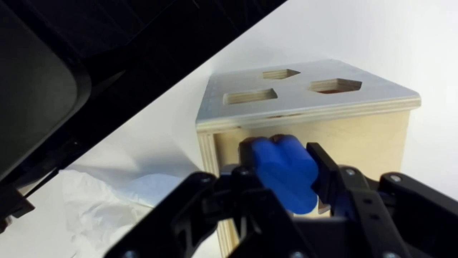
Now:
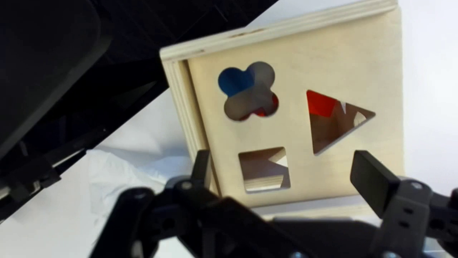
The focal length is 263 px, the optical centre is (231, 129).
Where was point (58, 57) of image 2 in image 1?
[32, 116]
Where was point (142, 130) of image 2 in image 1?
[119, 149]
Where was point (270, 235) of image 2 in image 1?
on the gripper
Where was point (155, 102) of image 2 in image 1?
[132, 121]
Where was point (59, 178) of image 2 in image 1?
[32, 208]
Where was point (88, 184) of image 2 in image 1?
[63, 202]
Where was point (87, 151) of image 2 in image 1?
[59, 171]
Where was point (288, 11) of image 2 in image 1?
[266, 32]
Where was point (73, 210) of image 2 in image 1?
[47, 228]
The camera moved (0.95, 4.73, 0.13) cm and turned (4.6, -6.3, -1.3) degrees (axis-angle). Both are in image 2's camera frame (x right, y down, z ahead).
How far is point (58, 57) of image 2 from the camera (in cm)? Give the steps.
Match in image 1: (32, 116)
Lens distortion: small
With the camera's turn undone = (32, 116) rotated by (-4.6, 6.3, 1.3) degrees = (74, 133)
Shift in y = 133 - 57 = 76 px
Pixels from centre = 133 - 129 = 4 px
Depth = (focal length × move down - pixels from centre × move ahead) / shift = (263 × 4.73 - 4 × 0.13) / 76 = (1243.99 - 0.52) / 76 = 1243.47 / 76 = 16.4 cm
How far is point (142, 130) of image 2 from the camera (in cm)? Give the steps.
Match in image 1: (119, 149)
Lens distortion: small
With the camera's turn undone = (119, 149) rotated by (-4.6, 6.3, 1.3) degrees = (150, 167)
Shift in y = 167 - 130 = 37 px
Pixels from centre = 167 - 129 = 38 px
Depth = (focal length × move down - pixels from centre × move ahead) / shift = (263 × 4.73 - 38 × 0.13) / 37 = (1243.99 - 4.94) / 37 = 1239.05 / 37 = 33.5 cm
